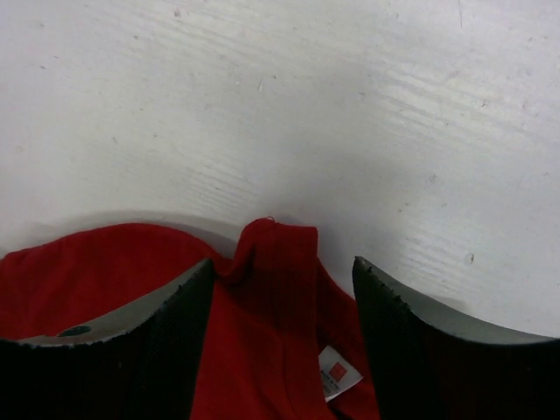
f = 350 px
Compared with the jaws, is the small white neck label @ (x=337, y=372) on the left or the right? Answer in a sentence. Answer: The small white neck label @ (x=337, y=372) lies to the gripper's right.
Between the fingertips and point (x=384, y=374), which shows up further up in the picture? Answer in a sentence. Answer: The fingertips are further up in the picture.
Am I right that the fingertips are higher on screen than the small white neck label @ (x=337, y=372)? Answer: Yes.
